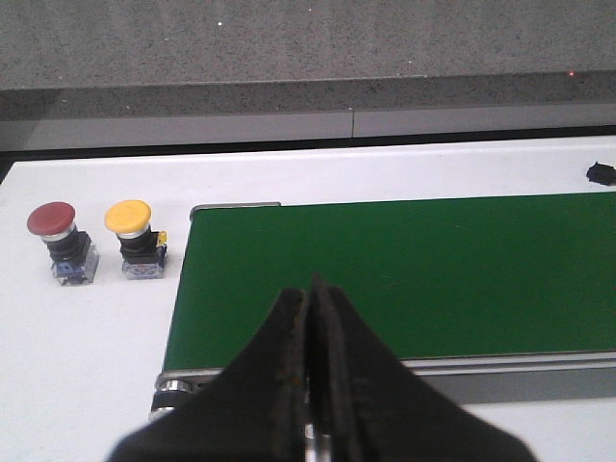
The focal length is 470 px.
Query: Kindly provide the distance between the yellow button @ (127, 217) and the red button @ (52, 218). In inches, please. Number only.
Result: 2.4
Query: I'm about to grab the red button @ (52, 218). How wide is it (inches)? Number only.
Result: 1.4
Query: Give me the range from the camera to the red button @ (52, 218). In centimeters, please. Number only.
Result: 40.0
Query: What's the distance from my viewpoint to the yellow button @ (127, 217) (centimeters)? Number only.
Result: 40.2
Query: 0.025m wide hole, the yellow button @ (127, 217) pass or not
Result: No.
